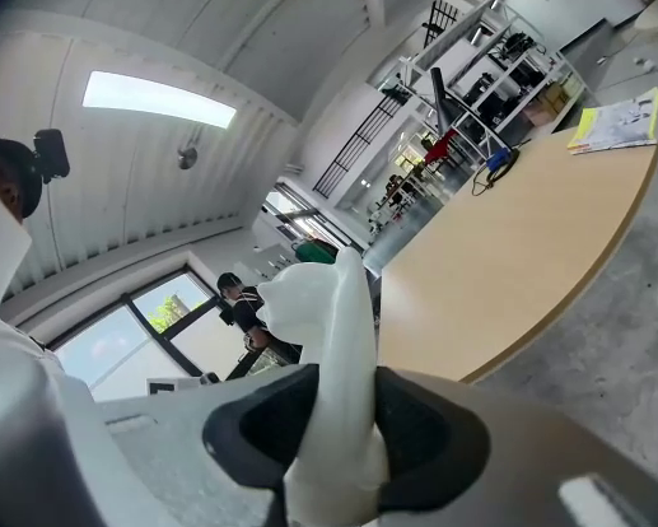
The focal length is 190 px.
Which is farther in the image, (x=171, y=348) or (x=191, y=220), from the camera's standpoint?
(x=191, y=220)

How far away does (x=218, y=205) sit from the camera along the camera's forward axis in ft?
8.347

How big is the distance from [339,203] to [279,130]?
3854mm

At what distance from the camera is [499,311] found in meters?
0.250

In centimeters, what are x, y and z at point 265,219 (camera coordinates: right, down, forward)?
(-131.9, -91.2, 390.4)

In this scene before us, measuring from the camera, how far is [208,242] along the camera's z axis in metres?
2.457

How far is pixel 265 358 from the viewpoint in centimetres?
207.8

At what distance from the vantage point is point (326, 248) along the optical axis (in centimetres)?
352.0

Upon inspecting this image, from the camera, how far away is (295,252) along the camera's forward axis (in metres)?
3.381

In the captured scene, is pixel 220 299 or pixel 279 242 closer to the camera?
pixel 220 299

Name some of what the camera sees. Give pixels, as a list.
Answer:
- soap dish (331, 372)

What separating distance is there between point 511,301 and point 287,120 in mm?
2840

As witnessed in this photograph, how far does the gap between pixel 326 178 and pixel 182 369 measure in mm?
5955

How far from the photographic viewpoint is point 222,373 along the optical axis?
168.1 centimetres

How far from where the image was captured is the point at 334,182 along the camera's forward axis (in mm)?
5934

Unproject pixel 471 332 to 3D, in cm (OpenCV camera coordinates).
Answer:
(25.2, 12.2, 27.7)

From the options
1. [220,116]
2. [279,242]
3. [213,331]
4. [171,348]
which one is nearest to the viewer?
[220,116]

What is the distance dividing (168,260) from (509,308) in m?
2.743
